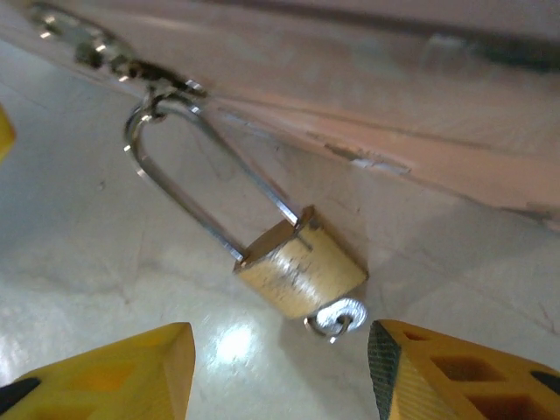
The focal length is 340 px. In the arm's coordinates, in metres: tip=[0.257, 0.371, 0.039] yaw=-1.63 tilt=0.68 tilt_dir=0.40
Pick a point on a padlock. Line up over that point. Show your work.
Padlock: pixel (296, 266)
Going straight down, the gripper lands at: (306, 324)
Gap right in the image ≈ 0.005 m, after correcting for the viewing angle (in raw pixels, the point is left of the landing spot)
Gap up in the image ≈ 0.020 m
Image right, in the arm's axes = (cos(yaw), sin(yaw)) = (cos(-1.63), sin(-1.63)) = (-0.059, -0.998)
Image up, in the arm's axes = (-sin(yaw), cos(yaw)) = (0.998, -0.059)
Move = gap right × image right + gap up × image up = 0.005 × (-0.059, -0.998) + 0.020 × (0.998, -0.059) = (0.020, -0.006) m
New position = tip + move = (0.257, 0.371) + (0.020, -0.006) = (0.277, 0.365) m
Distance to move = √(0.020² + (-0.006)²) = 0.021 m
Lined up before moving (within 0.02 m)? 0.021 ≥ 0.02, so no
